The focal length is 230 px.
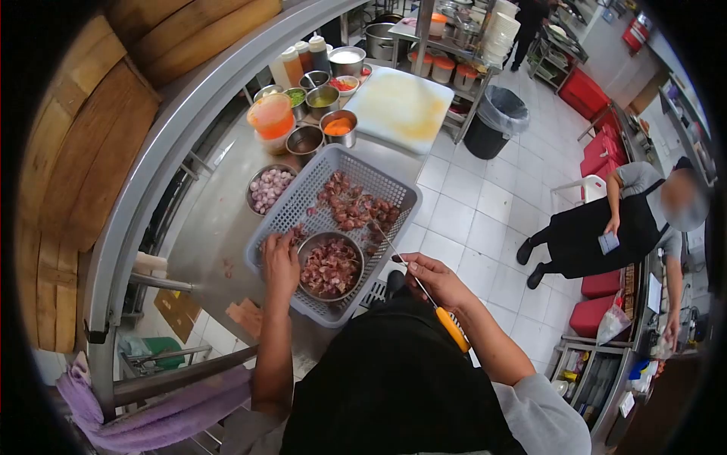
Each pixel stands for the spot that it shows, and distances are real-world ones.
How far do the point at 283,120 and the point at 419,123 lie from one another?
0.437 metres

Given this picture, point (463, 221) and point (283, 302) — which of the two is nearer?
point (283, 302)

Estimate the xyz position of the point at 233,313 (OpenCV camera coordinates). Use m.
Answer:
(-0.396, 0.216, 0.575)

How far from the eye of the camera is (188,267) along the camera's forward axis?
0.603 metres

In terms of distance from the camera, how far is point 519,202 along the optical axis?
1.520m

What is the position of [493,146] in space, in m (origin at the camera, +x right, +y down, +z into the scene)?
(0.958, -0.707, 1.484)

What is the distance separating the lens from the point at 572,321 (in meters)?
1.154

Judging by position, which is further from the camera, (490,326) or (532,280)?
(532,280)

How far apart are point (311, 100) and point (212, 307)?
766mm

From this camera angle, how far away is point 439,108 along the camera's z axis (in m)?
0.718

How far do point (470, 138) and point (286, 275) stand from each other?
166.8 cm

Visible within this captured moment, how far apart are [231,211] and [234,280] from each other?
0.728 ft

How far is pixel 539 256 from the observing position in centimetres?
141.8

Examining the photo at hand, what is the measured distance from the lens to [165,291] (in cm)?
125.9

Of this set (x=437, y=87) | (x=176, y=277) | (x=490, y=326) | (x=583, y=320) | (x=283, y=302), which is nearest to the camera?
(x=490, y=326)

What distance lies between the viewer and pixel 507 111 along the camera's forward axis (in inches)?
48.20

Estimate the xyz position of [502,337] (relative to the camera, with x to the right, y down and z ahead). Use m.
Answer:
(0.255, 0.185, 0.360)

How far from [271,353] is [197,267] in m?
0.455

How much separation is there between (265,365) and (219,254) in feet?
1.388

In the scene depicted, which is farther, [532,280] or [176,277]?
[532,280]

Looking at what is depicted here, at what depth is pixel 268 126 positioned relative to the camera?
581mm

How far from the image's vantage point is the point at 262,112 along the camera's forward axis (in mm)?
562

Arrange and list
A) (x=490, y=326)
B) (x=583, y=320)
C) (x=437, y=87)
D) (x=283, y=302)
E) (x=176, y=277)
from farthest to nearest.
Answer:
(x=583, y=320), (x=437, y=87), (x=176, y=277), (x=283, y=302), (x=490, y=326)
